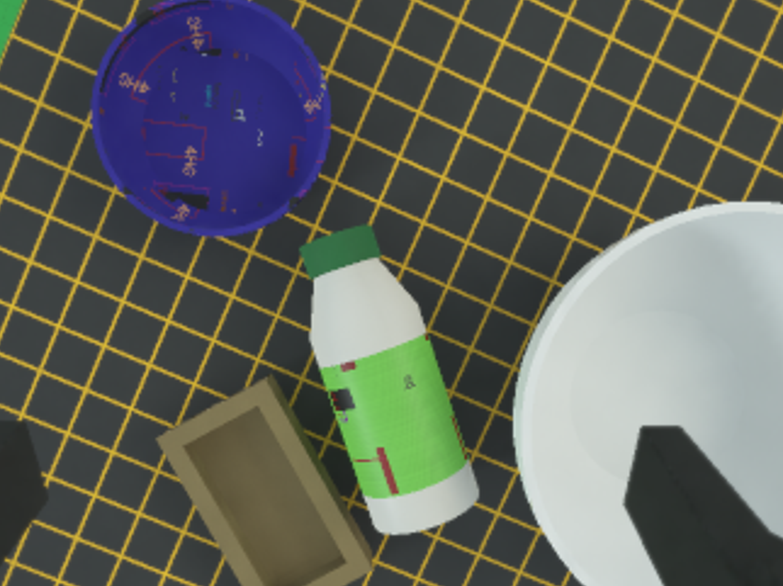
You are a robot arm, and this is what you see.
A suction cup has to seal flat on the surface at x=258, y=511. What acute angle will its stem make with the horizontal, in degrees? ~90 deg
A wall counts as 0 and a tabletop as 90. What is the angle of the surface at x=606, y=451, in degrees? ~89 deg
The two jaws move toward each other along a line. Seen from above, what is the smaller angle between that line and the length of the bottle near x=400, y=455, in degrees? ~71 deg
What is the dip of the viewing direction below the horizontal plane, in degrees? ~87 deg
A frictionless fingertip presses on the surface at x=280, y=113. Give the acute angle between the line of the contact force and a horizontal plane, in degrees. ~90 deg
